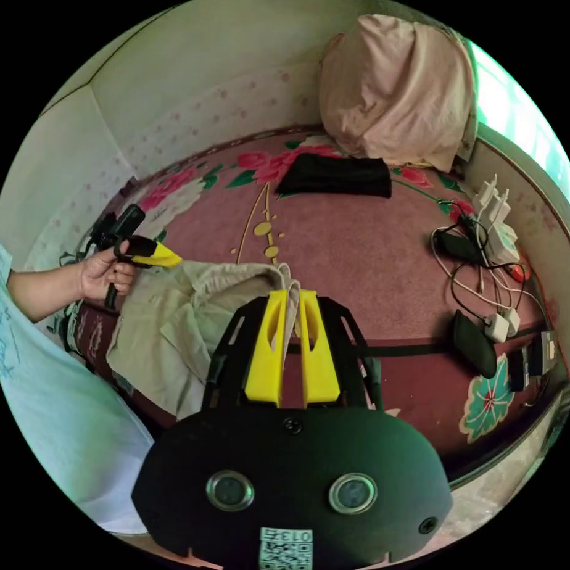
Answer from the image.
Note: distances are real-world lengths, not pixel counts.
The Euclidean distance from point (362, 203) to point (351, 264) measures 7.9 in.
distance from point (416, 190) to point (368, 273) is roughly 14.8 in
The estimated depth of point (214, 227) from the camera is 17.5 in.
In this image, point (416, 190) is behind point (368, 273) by roughly 4.2 in.
Comparing point (351, 264) with point (414, 356), the object at greater depth is point (351, 264).
Of point (341, 344) and point (362, 203), the one nearer the lens is point (341, 344).
In the real scene, point (414, 356) and point (341, 344) are separated by 8.3 in, point to point.
